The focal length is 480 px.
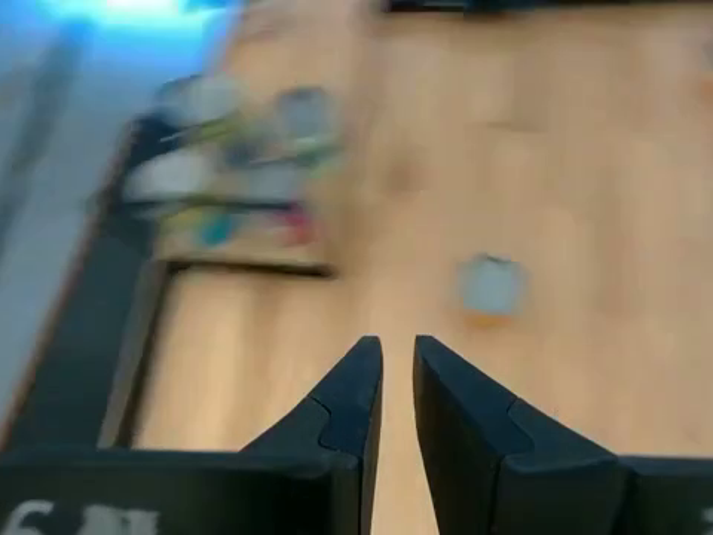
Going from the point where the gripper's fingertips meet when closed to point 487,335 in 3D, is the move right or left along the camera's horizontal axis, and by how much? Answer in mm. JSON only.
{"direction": "right", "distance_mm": 133}

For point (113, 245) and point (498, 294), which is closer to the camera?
point (498, 294)

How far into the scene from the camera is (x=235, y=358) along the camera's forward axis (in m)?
0.546

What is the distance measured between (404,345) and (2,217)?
1.830m

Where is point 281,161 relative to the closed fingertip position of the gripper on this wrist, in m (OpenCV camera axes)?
(-0.085, -0.128, 0.379)

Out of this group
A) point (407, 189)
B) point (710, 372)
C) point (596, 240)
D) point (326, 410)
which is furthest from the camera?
point (407, 189)

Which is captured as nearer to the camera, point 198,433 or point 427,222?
point 198,433

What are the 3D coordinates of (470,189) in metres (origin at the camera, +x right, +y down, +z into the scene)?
(0.137, -0.094, 0.582)

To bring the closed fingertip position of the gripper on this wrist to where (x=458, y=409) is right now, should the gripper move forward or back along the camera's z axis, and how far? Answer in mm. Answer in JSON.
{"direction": "back", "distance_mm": 38}

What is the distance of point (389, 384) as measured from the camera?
0.514m

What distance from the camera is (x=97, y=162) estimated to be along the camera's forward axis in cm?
176.0

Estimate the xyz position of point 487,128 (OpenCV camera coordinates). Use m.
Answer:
(0.165, -0.175, 0.608)

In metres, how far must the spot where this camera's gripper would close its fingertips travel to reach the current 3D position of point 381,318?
0.433

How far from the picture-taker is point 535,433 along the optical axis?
63 mm

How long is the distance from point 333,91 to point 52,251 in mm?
1470

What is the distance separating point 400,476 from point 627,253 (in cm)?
34.3

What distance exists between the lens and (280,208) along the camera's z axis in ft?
1.552

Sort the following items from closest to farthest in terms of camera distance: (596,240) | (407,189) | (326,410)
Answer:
1. (326,410)
2. (596,240)
3. (407,189)

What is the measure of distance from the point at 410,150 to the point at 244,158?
0.207m

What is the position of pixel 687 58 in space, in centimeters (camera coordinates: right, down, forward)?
(41.5, -26.2, 60.6)

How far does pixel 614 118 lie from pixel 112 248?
0.657m

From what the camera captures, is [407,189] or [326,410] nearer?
[326,410]

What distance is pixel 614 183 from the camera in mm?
559

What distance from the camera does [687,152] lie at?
1.842ft

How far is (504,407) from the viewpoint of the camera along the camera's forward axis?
71 millimetres

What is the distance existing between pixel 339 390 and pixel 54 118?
2.235 meters

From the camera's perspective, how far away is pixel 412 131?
62.2cm
